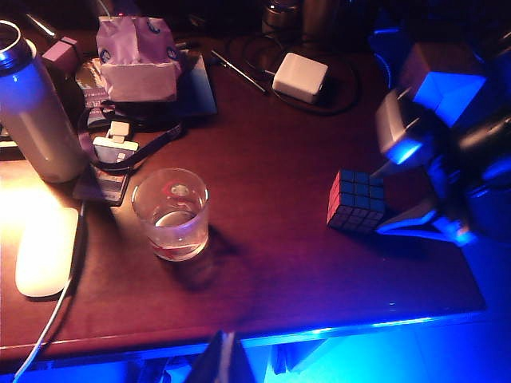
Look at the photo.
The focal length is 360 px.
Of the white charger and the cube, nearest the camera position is the cube.
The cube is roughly 7.5 cm across.
